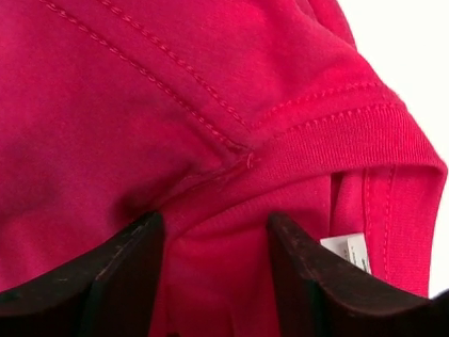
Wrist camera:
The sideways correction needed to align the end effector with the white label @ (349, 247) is 1.8 inches right.
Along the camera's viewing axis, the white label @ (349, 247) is 5.5 inches out.
